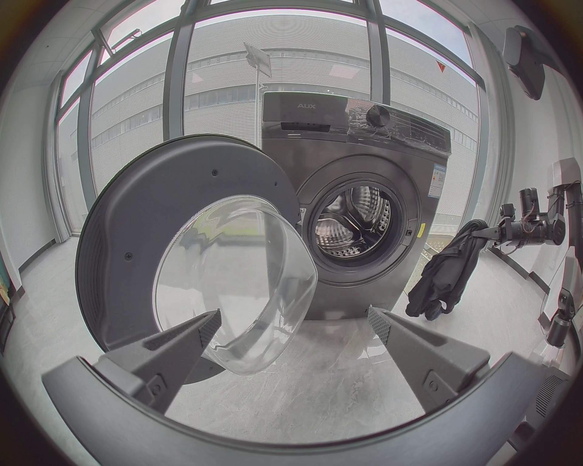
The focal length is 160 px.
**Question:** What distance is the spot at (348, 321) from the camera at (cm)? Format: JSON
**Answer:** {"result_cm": 67.1}

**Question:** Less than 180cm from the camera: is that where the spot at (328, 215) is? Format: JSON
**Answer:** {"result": true}

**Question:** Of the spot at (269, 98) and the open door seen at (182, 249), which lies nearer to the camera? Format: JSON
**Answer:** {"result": "open door seen at (182, 249)"}

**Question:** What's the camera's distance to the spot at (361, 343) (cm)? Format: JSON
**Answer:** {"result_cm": 56.3}

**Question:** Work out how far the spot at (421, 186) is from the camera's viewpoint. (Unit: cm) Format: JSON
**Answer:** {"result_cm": 39.7}

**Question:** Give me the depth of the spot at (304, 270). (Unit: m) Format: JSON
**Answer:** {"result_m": 0.324}

